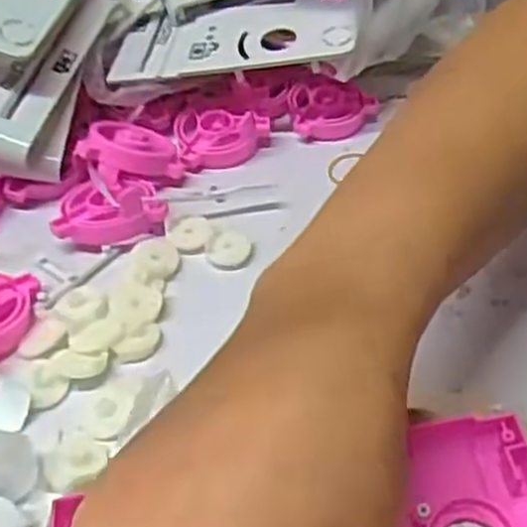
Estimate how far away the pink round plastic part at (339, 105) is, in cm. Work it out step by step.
Edge pixels: (288, 109), (379, 109)
True size: about 5.7 cm
Size in pixels = 379 - 288 = 91 px
Focal length: about 760 px
Distance from the camera = focal length * true size / size in pixels = 760 * 5.7 / 91 = 47.6 cm
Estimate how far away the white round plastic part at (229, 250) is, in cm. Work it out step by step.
Edge pixels: (206, 250), (252, 250)
True size: about 2.4 cm
Size in pixels = 252 - 206 = 46 px
Distance from the camera = focal length * true size / size in pixels = 760 * 2.4 / 46 = 39.7 cm
